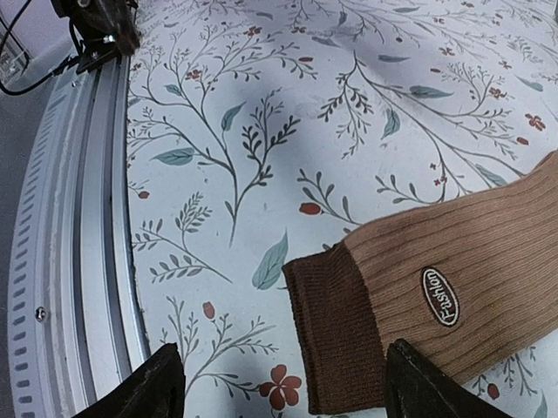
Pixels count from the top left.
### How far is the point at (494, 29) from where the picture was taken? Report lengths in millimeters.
209 millimeters

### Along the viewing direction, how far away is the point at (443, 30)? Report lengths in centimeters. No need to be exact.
21 centimeters

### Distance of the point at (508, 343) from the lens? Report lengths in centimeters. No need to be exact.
9 centimeters

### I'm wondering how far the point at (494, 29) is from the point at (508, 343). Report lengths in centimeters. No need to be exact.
29 centimeters

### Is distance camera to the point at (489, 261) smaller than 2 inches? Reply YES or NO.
NO

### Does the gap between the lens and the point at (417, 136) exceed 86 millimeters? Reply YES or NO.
YES

